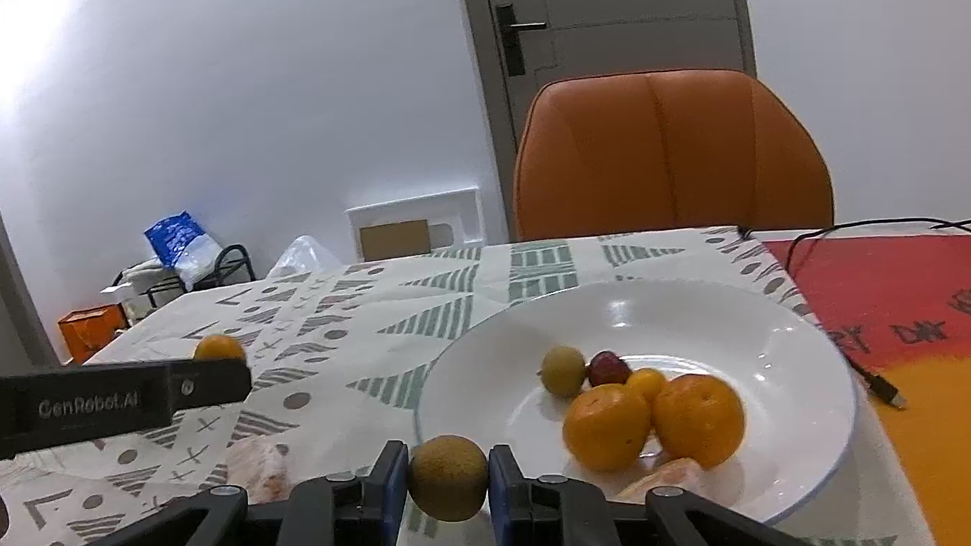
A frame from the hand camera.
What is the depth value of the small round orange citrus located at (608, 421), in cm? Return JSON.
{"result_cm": 21.3}
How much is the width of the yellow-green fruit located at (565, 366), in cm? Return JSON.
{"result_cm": 2.4}
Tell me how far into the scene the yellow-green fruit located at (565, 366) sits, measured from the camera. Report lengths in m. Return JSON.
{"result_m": 0.274}
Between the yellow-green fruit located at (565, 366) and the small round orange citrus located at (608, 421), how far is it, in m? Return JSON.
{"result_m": 0.064}
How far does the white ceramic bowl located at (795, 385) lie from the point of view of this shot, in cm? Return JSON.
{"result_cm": 21.5}
